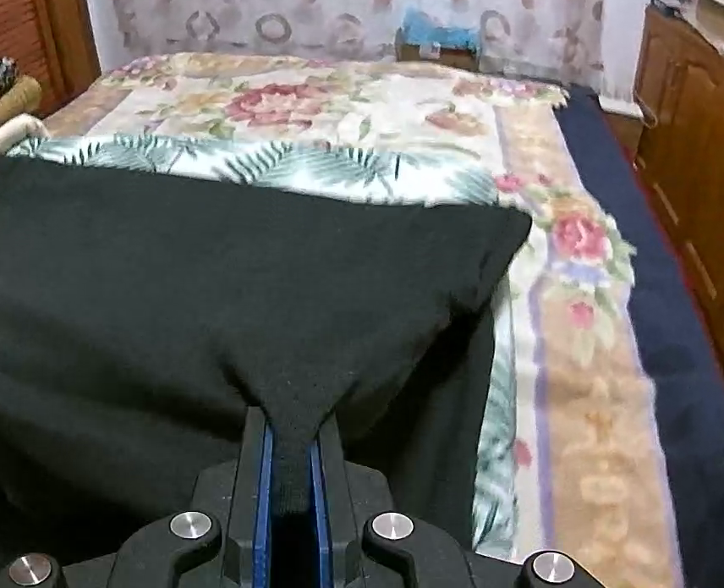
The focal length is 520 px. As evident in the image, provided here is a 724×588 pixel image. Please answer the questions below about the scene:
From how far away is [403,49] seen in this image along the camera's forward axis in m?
1.804

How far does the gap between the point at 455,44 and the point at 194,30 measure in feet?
3.677

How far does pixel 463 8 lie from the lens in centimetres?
182.0

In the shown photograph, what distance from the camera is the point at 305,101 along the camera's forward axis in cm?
122.0

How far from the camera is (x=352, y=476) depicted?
8.7 centimetres

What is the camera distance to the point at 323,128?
1.102 meters

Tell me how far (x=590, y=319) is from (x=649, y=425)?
0.597 feet

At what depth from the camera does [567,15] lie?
1735mm

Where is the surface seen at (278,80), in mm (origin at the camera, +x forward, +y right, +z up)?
(1335, -214, 573)

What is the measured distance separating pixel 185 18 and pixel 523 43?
1.416 m

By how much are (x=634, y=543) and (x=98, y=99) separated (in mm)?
1467

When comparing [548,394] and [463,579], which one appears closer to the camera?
[463,579]

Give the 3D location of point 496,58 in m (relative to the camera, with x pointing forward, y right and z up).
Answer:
(1.894, 0.546, 0.911)

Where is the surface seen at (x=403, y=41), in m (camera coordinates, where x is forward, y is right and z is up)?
(1.826, 0.176, 0.940)

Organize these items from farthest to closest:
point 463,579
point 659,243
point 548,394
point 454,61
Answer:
point 454,61 > point 659,243 > point 548,394 > point 463,579

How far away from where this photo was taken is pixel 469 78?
1.356 meters

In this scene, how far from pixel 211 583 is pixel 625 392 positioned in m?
0.649

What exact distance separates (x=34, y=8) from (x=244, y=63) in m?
0.638

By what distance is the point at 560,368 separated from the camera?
0.627 metres

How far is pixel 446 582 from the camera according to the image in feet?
0.209

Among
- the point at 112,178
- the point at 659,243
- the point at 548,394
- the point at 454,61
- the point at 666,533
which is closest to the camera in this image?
the point at 112,178

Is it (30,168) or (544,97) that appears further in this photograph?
(544,97)
